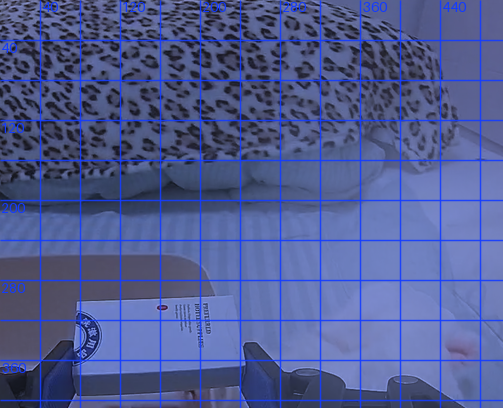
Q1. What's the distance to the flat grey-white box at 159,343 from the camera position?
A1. 12.5 cm.

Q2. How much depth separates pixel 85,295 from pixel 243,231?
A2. 29.4 cm.

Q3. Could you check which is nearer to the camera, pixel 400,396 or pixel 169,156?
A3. Pixel 400,396.

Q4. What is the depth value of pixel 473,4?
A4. 101.6 cm.

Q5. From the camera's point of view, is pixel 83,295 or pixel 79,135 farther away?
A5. Pixel 79,135.

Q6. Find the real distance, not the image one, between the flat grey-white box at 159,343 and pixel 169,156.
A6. 57.0 cm.

